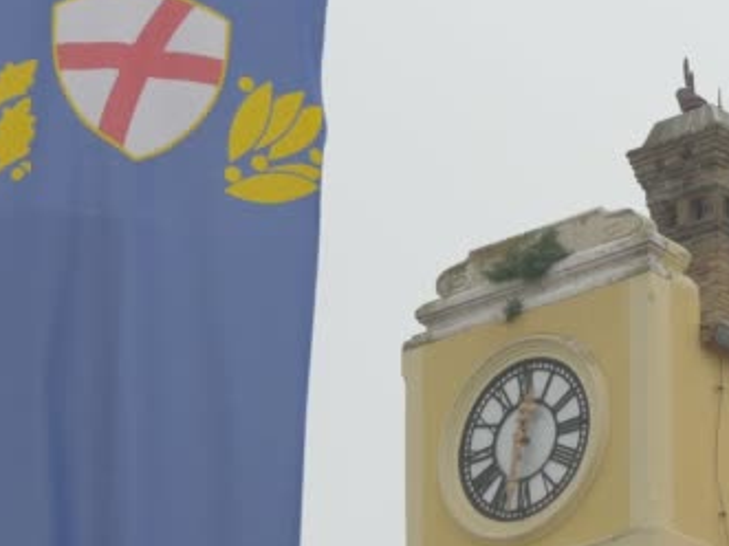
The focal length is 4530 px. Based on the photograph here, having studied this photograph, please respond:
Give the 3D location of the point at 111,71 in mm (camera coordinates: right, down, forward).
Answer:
(-1129, -899, 20208)

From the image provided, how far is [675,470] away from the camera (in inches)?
1562

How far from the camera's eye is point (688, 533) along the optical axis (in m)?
39.4

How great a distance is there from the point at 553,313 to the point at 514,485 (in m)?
1.58

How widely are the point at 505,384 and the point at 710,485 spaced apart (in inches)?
85.3

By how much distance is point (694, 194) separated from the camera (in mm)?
43182

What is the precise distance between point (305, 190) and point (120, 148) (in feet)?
3.01

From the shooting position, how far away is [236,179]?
20230mm

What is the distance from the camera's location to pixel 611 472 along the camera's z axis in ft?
130

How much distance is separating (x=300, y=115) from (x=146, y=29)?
795mm

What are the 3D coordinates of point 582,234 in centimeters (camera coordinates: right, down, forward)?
(197, -35, 4094)

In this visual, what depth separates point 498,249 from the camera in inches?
1625

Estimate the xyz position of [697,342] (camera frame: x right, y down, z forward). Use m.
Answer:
(2.97, 0.62, 40.52)

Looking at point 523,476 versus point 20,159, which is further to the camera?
point 523,476

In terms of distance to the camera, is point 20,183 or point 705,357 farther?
point 705,357

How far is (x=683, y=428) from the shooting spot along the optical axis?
3998 centimetres

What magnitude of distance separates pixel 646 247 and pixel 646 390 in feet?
4.45

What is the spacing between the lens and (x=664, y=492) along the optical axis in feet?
129

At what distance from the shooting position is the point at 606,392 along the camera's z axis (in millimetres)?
40033

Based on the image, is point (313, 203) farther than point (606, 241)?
No

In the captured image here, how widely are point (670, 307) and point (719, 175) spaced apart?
3.27 meters
